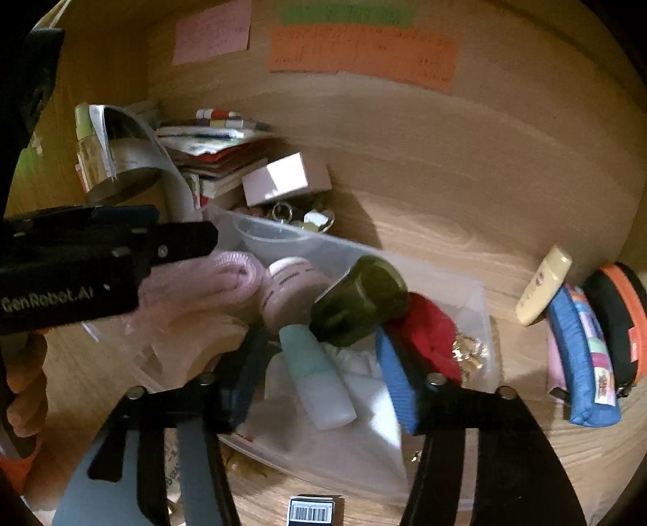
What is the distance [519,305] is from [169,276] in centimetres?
35.3

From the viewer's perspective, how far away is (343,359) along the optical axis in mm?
141

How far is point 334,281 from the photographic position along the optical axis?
21.5cm

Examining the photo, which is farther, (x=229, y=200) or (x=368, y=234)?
(x=368, y=234)

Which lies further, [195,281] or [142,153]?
[142,153]

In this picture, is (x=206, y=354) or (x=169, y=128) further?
(x=169, y=128)

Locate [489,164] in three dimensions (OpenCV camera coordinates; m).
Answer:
(0.176, -0.109, 0.200)

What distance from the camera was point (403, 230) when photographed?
0.28 m

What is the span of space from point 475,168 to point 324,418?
0.26 m

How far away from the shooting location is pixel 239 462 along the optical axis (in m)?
0.11

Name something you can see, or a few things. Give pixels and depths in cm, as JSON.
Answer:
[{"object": "red pouch", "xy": [428, 327], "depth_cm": 12.9}, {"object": "teal-capped bottle", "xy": [315, 375], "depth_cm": 12.3}, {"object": "bin", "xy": [472, 304], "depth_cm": 16.3}, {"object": "pink-lidded jar", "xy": [287, 288], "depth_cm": 16.5}, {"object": "green jar", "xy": [359, 300], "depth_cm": 12.4}]

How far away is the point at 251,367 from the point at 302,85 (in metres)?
0.28

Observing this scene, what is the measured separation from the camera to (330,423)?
4.11 inches

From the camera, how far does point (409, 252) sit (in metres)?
0.29

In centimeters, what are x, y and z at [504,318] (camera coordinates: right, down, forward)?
(22.1, 5.9, 23.6)

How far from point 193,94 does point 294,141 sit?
185 mm

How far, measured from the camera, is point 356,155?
0.25 metres

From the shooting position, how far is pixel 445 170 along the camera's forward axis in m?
0.23
